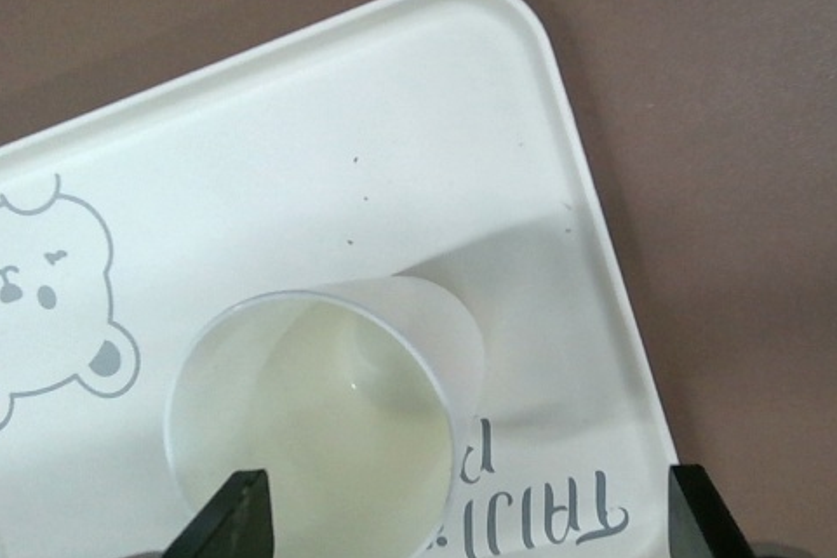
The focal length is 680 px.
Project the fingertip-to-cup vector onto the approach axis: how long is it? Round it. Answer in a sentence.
The fingertips would draw level with the cup after a forward move of 8 centimeters.
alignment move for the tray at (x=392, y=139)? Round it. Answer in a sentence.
To point right at the tray, I need to shift 3 centimeters to the left and 8 centimeters up.
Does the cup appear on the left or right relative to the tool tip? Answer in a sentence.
From the hand's current position, the cup is to the left.
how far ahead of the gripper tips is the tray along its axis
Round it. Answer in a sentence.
For the fingertips to be even with the tray, the arm must advance 8 centimeters.
